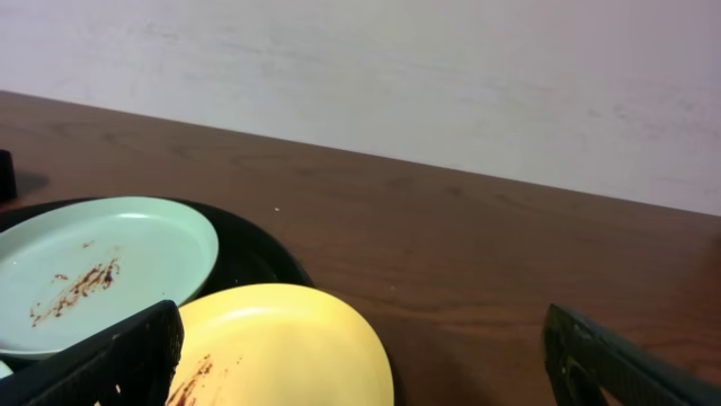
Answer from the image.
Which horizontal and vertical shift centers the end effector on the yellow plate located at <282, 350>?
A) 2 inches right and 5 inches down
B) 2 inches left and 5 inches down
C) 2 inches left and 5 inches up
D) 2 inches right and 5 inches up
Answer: B
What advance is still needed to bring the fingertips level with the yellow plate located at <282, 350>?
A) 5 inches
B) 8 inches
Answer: A
